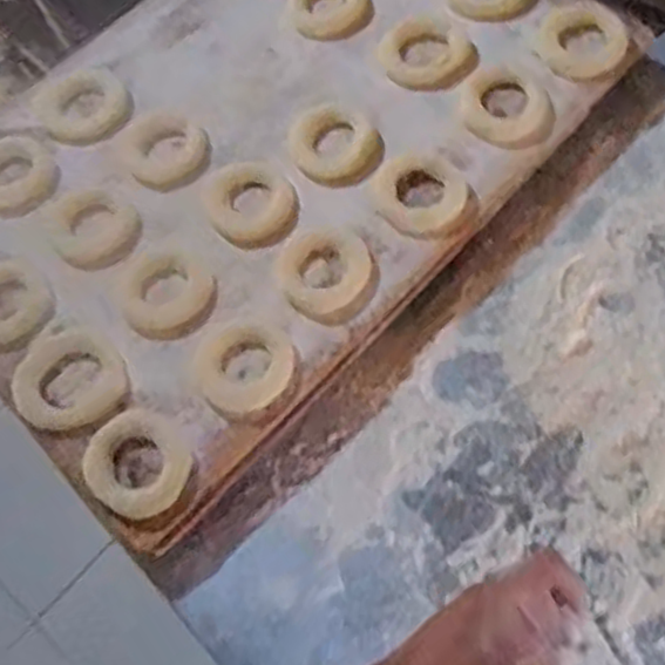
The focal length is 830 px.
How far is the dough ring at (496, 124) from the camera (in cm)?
70.5
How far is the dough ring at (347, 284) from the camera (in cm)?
64.3
